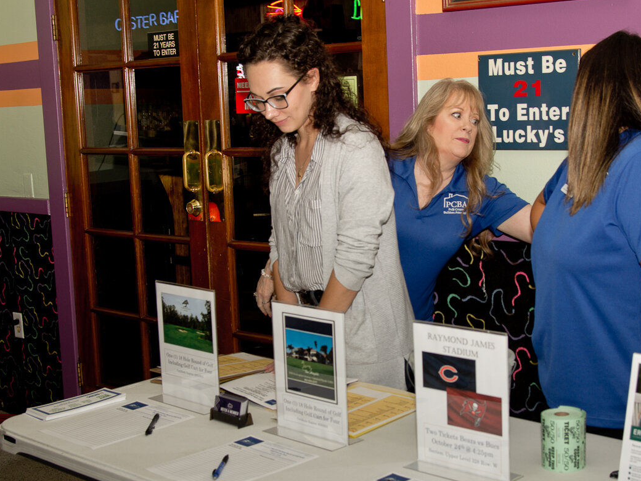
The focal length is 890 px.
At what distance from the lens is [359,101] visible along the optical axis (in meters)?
3.49

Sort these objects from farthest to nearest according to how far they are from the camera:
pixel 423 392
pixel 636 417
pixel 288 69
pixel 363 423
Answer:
1. pixel 288 69
2. pixel 363 423
3. pixel 423 392
4. pixel 636 417

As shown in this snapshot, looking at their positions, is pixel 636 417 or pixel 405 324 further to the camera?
pixel 405 324

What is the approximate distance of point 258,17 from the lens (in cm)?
383

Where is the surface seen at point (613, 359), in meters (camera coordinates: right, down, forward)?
(0.68, 0.27, 2.01)

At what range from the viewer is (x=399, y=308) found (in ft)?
8.56

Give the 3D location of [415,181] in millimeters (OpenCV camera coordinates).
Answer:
(305, -188, 2833)

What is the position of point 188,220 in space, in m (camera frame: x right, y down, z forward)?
(-0.63, -0.09, 4.25)

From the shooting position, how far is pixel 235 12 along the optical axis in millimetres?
3918

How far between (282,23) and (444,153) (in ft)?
2.24

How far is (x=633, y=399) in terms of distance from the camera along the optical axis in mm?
1461

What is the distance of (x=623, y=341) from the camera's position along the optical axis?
6.60 ft

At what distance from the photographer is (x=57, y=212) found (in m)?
4.77

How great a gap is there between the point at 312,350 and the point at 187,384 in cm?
54

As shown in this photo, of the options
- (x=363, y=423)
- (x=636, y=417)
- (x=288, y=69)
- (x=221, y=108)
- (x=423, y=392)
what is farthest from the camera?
(x=221, y=108)

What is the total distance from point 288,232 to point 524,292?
94 cm

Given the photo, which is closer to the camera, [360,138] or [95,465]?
[95,465]

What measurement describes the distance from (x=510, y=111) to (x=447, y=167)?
14.4 inches

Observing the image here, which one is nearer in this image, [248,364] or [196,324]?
[196,324]

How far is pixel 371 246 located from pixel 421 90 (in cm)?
100

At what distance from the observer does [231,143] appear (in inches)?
158

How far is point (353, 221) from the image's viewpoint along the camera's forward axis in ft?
8.14

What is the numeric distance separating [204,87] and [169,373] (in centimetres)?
196
